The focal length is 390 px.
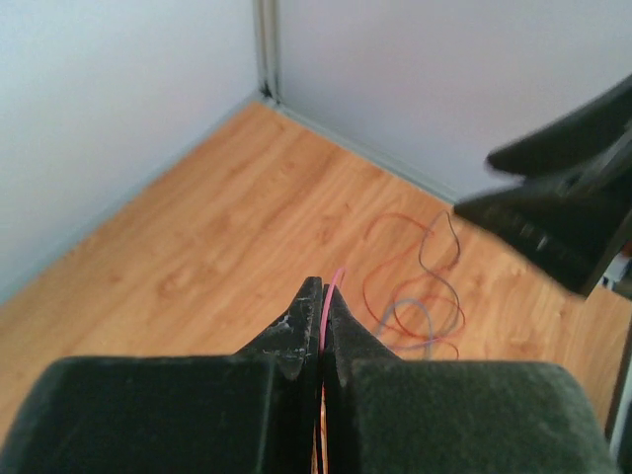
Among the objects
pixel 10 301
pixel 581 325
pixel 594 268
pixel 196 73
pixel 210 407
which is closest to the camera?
pixel 210 407

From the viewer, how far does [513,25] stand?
460 mm

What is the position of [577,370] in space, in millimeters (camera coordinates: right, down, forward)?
(331, 169, 494)

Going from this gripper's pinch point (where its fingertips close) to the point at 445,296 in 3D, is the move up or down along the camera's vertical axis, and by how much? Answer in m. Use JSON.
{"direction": "down", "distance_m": 0.060}

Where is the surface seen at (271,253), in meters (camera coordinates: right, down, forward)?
(-0.074, 0.018, 0.559)

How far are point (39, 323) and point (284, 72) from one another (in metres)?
0.573

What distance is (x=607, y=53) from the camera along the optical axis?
0.427m

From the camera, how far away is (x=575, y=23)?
1.393ft

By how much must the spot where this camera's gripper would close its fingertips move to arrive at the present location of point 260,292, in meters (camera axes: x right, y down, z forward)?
(-0.083, 0.053, 0.377)

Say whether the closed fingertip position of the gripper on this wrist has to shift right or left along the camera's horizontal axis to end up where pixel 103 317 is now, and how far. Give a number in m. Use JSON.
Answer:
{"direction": "left", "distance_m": 0.282}

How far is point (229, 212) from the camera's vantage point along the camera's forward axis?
1.938 feet

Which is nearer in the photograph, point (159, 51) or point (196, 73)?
point (159, 51)

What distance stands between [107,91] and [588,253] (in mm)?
548

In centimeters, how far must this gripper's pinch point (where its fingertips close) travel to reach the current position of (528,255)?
12.2

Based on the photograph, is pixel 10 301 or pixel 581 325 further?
pixel 581 325

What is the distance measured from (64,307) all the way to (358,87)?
1.820ft

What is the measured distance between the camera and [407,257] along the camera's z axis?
0.569m

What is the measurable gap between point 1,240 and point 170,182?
0.755 feet

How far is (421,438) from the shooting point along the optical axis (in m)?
0.030

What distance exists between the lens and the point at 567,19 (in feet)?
1.400

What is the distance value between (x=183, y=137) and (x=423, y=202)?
417 mm

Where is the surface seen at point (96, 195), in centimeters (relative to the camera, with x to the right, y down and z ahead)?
(-33.1, -6.7, 56.1)

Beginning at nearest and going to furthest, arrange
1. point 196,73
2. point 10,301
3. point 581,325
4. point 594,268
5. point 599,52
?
point 594,268, point 599,52, point 10,301, point 581,325, point 196,73

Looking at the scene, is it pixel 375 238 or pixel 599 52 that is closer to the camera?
pixel 599 52

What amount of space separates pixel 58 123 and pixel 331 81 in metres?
0.427

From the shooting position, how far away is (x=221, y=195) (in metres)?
0.608

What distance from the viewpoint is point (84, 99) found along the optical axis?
473mm
